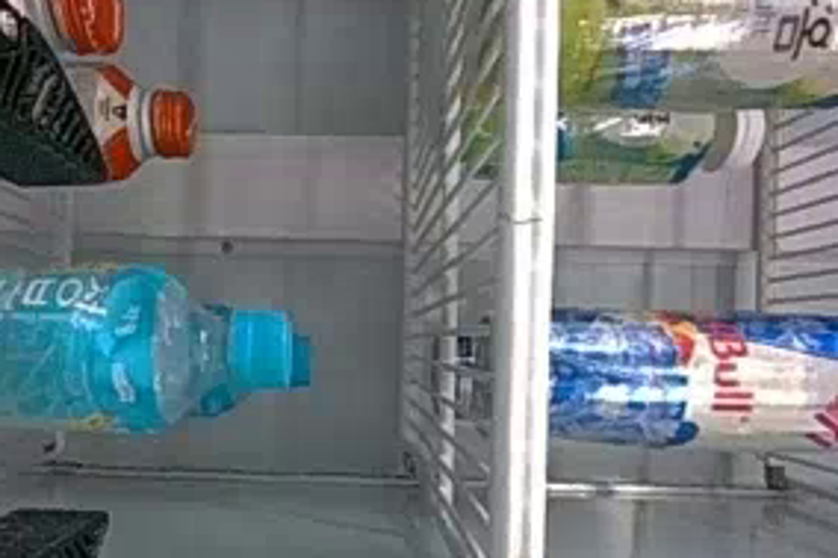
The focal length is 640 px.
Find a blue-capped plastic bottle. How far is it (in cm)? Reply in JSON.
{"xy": [84, 349], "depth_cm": 21.5}
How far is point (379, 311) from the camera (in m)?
0.524
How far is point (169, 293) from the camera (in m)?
0.236
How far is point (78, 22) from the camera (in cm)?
24.0
